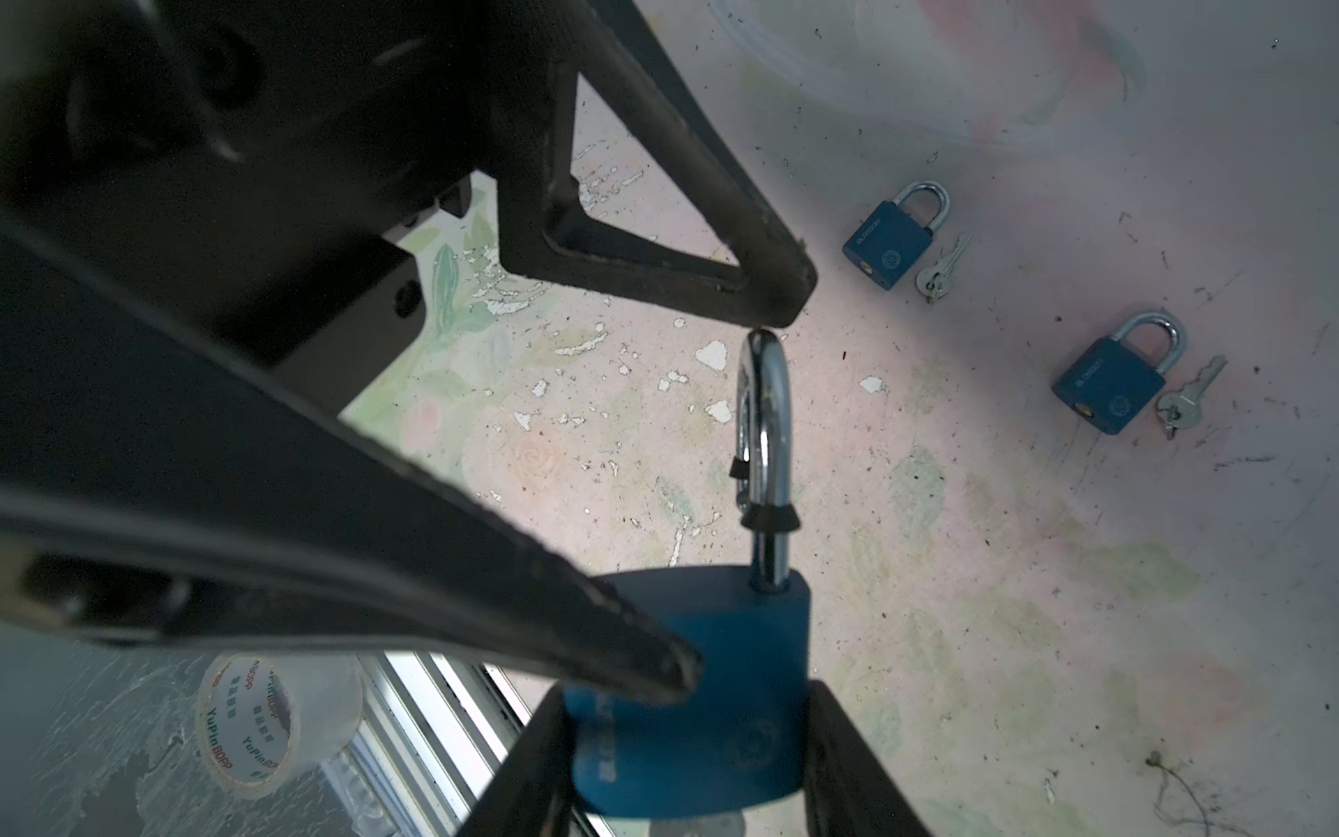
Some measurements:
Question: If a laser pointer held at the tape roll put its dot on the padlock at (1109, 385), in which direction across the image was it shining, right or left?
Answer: right

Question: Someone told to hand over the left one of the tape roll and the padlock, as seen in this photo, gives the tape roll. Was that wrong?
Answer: no

